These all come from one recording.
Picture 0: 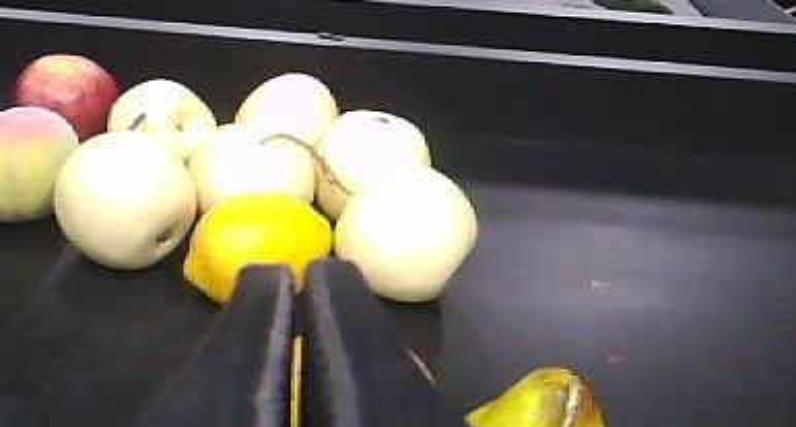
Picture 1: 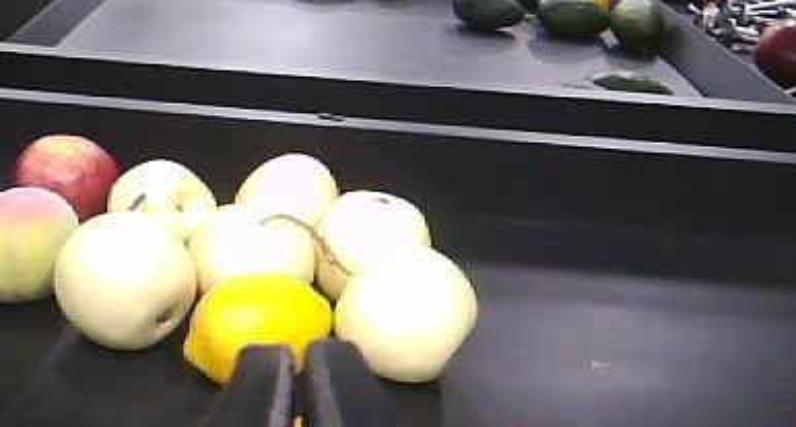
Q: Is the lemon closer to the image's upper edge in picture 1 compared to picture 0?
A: No
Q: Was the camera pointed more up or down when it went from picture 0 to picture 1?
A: Up
